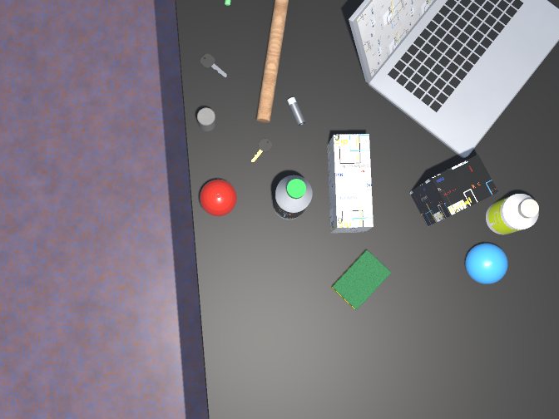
Let me know the depth of the key seen at x=210, y=63. Answer in meters. Just the number.
1.47
Estimate the real-world distance between the key seen at x=210, y=63 and the battery seen at x=296, y=110. Answer in meters. Just the number.
0.18
Estimate the camera's range to the ball seen at x=486, y=263. Answer in meters. Just the number.
1.38
